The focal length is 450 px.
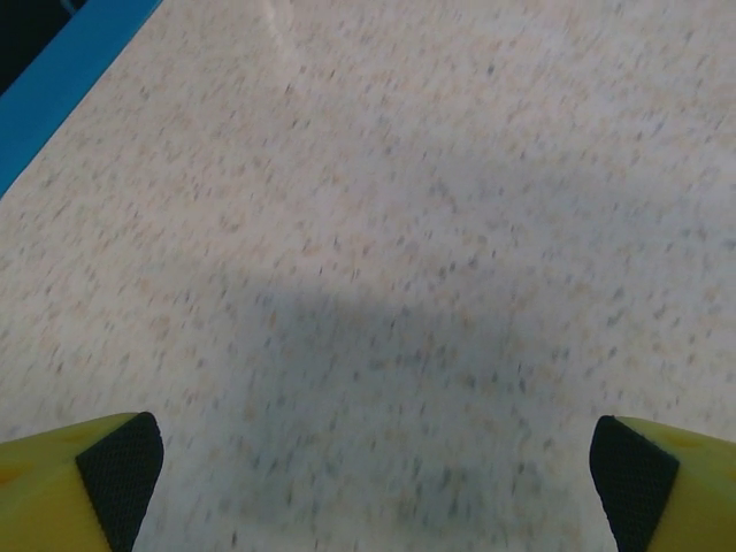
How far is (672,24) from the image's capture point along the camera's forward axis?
220 millimetres

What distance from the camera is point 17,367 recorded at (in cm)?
18.3

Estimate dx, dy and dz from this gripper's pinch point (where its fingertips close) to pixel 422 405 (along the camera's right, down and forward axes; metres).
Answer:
(0.018, 0.011, 0.061)

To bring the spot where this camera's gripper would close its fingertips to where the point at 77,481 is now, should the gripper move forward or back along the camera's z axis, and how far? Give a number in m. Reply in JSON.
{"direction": "back", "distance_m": 0.024}

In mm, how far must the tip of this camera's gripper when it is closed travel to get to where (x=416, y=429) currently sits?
62

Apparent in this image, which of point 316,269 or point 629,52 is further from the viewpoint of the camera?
point 629,52

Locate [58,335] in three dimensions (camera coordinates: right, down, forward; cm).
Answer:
(-13.1, 2.5, 18.7)

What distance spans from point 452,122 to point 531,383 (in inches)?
4.92

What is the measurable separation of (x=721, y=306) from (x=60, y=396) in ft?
0.814

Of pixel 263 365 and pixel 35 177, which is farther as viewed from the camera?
pixel 35 177

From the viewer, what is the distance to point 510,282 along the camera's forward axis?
0.170 metres

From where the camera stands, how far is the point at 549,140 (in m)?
0.198

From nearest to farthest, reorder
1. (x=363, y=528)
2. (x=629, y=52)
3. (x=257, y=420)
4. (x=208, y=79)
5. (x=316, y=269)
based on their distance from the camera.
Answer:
1. (x=363, y=528)
2. (x=257, y=420)
3. (x=316, y=269)
4. (x=629, y=52)
5. (x=208, y=79)

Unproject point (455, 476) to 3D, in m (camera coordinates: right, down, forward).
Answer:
(0.028, 0.064, 0.143)

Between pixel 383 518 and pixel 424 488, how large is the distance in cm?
1.6

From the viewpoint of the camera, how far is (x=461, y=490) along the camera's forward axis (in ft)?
0.461

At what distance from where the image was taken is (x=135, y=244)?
0.204m

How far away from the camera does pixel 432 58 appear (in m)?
0.233

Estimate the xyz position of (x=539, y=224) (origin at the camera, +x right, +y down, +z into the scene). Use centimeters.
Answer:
(6.9, -2.0, 18.0)

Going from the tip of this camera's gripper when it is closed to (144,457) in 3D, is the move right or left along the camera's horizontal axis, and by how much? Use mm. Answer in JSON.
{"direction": "left", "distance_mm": 46}

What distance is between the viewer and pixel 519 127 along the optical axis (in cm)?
20.4

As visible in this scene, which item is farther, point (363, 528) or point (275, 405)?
point (275, 405)

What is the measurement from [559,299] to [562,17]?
164mm

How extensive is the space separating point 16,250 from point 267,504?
0.572ft

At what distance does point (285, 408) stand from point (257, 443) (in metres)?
0.015

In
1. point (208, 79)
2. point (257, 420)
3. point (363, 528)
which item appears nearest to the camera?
point (363, 528)

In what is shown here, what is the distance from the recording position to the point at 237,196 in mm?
208
